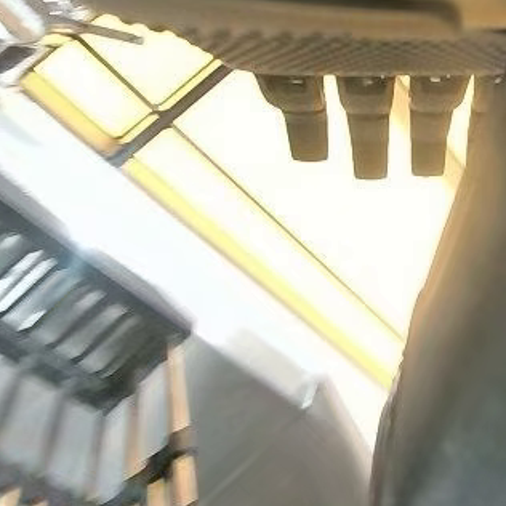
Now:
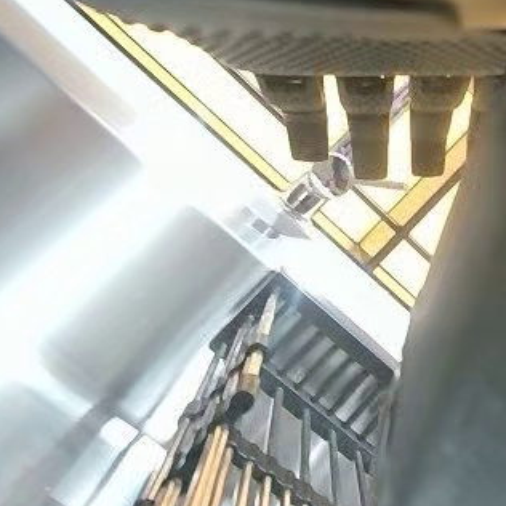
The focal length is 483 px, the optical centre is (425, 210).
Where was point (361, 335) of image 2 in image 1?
[66, 233]
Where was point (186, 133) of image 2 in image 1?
out of view
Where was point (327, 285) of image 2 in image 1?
[14, 166]
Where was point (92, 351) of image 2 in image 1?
out of view
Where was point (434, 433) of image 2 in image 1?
on the gripper
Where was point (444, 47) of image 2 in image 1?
on the gripper
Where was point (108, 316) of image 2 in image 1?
out of view
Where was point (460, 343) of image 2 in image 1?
on the gripper
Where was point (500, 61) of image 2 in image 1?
on the gripper
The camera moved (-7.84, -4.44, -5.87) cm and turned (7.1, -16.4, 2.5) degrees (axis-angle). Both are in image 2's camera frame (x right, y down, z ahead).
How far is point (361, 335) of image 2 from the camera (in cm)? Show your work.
Same point in image 1: (66, 233)
Lens distortion: small
Corrected for the turn = (66, 233) rotated by (-7.1, 16.4, -2.5) degrees = (246, 297)
Parallax in x = 246 − 361 = -115 px
Pixels from centre = 246 − 425 = -179 px
Depth = (focal length × move right − pixels from centre × move ahead) ÷ parallax = (483 × (-7.84) − (-179) × (-5.87)) ÷ (-115) = (-3786.72 − 1050.73) ÷ (-115) = -4837.45 ÷ (-115) = 42.1 cm
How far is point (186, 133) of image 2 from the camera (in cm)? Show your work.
Same point in image 1: out of view, so can't triangulate
Estimated depth ≈ 40.4 cm
